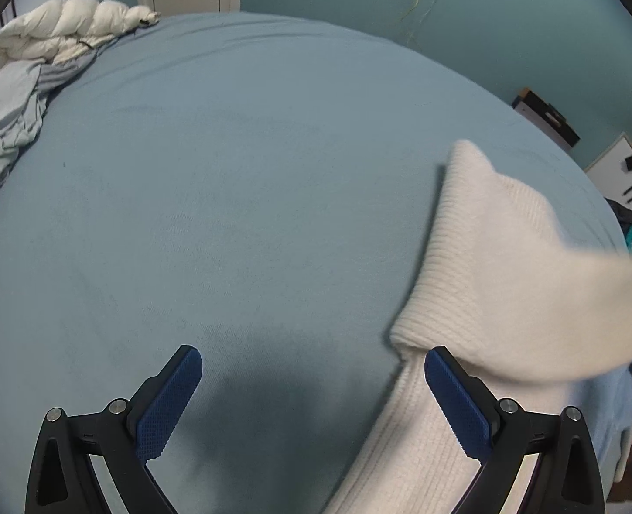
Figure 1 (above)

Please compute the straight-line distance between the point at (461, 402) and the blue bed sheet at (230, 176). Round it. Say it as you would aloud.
Eighteen centimetres

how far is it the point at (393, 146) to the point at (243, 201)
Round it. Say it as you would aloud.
Fourteen centimetres

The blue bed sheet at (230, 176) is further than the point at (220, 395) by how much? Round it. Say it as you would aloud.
Five centimetres

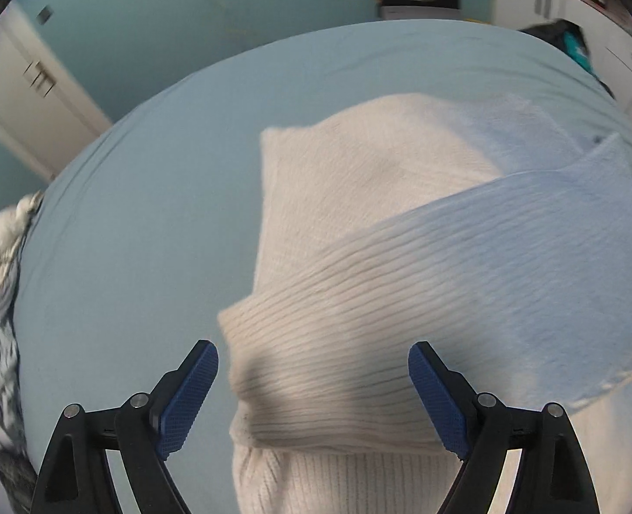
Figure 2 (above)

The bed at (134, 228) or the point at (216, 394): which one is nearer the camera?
The point at (216, 394)

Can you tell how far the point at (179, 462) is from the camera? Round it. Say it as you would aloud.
Sixteen centimetres

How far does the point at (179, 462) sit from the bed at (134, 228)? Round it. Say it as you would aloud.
Twenty-seven centimetres

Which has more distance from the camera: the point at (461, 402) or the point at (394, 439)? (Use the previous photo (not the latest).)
The point at (394, 439)

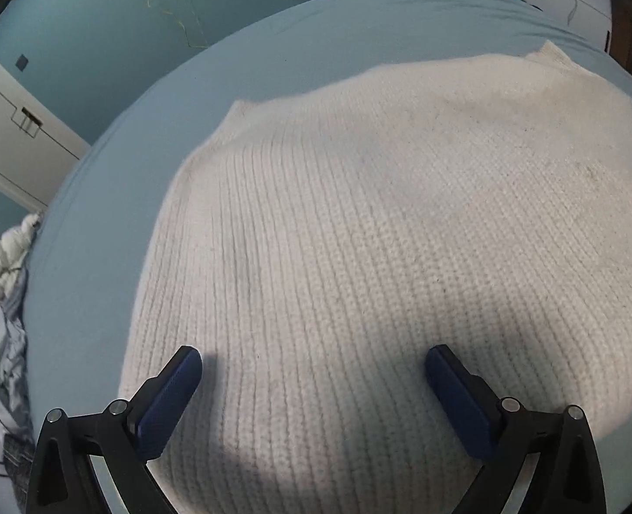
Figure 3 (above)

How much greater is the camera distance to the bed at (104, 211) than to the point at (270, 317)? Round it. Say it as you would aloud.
Nineteen centimetres

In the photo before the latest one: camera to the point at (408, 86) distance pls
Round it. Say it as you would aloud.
Twenty-eight centimetres

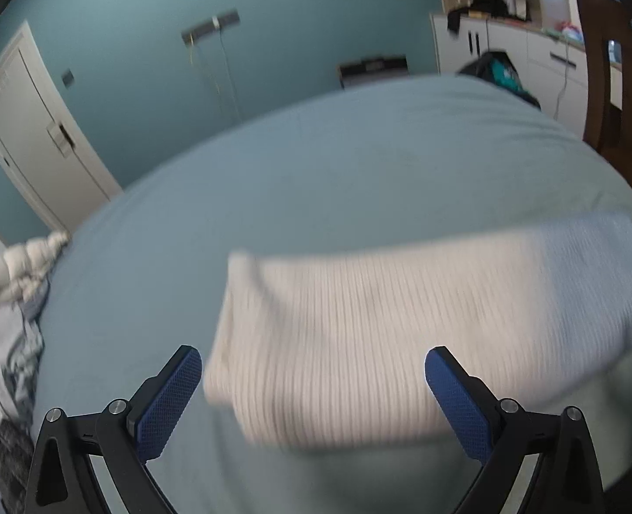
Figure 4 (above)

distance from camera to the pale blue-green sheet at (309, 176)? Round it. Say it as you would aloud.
Forty-three centimetres

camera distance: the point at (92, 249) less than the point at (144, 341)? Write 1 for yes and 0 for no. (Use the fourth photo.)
0

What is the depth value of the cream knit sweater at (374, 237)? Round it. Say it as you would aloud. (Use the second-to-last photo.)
Thirteen centimetres

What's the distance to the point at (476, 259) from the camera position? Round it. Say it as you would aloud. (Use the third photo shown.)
Eleven centimetres

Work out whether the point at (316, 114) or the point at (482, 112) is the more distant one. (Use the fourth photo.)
The point at (316, 114)

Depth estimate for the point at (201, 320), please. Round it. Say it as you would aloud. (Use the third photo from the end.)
Twenty-one centimetres

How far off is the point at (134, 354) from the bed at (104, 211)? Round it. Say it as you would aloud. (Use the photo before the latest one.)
Thirty-two centimetres

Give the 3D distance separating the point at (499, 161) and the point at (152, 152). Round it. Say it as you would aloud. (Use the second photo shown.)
Forty-five centimetres

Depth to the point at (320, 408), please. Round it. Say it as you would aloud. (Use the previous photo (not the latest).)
Ten centimetres

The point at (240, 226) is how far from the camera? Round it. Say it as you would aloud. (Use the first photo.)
Sixteen centimetres

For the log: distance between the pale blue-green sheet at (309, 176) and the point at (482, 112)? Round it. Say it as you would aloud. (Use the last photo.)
Forty-four centimetres

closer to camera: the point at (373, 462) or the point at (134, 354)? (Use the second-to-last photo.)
The point at (373, 462)

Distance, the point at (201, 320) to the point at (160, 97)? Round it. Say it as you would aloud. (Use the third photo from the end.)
Fifty centimetres

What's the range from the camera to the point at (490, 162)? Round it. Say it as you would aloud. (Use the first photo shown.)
Twenty-four centimetres

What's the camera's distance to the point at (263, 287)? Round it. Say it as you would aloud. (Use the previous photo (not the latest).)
Thirteen centimetres

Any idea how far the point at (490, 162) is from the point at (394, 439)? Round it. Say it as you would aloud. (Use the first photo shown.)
Twenty-eight centimetres

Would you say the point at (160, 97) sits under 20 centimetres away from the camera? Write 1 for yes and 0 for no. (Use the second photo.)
0

